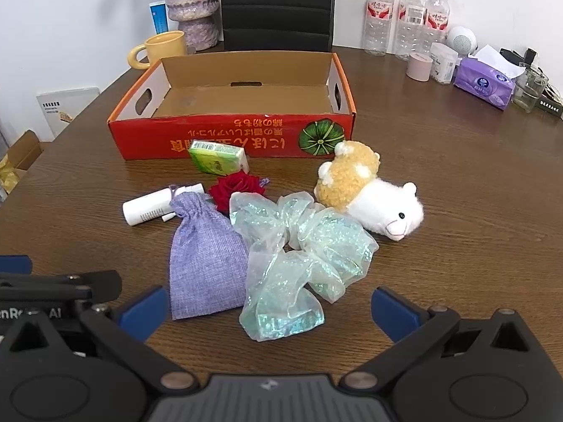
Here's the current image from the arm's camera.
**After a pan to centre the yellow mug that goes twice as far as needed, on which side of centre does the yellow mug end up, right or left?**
right

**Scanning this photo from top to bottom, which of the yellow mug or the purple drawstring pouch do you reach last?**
the purple drawstring pouch

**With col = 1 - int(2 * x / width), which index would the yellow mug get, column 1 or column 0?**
column 1

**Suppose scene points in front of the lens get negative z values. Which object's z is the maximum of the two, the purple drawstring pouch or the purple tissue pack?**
the purple drawstring pouch

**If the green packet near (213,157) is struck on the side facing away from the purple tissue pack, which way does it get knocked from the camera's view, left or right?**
right

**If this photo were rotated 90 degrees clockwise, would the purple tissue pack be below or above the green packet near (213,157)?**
below

